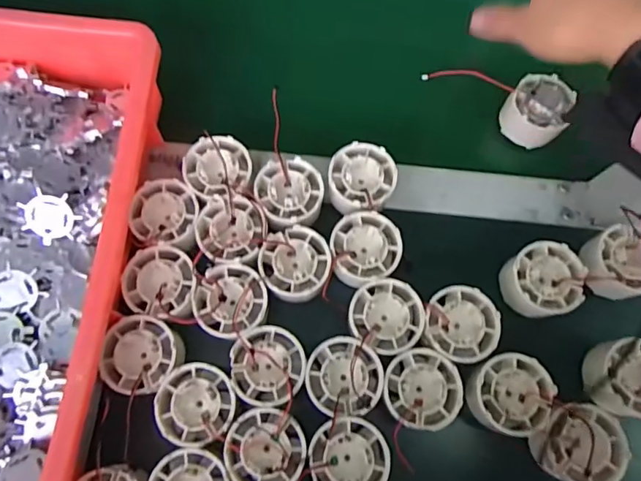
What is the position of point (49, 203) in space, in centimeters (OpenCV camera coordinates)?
(-20.1, -2.7, 35.7)

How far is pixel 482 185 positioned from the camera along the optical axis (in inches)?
16.52

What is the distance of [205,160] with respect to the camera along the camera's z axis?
14.90 inches

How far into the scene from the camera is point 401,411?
327 millimetres

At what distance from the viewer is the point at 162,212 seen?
1.233ft

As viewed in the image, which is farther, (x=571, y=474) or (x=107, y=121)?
(x=107, y=121)

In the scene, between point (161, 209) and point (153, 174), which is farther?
point (153, 174)

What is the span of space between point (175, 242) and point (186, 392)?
10.7cm

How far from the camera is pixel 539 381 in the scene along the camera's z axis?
33.5 cm

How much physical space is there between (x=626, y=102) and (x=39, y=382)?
39.5 centimetres

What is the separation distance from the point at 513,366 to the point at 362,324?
107 mm

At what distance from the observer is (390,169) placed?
37.9cm

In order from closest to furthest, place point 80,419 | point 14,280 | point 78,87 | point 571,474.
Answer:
point 80,419, point 571,474, point 14,280, point 78,87

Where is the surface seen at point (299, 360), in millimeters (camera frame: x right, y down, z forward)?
(-15, 83, 337)

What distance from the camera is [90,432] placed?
1.029ft

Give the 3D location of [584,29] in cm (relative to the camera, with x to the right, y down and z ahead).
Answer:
(14.2, -11.4, 26.5)

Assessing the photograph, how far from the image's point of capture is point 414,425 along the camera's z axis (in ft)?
1.06

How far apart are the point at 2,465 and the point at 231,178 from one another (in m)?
0.25

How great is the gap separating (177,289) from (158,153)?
0.453 ft

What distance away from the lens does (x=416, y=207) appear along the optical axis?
402mm

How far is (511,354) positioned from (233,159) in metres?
0.25

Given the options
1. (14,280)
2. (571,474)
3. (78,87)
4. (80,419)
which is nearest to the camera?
(80,419)

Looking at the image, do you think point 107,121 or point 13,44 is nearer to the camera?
point 107,121
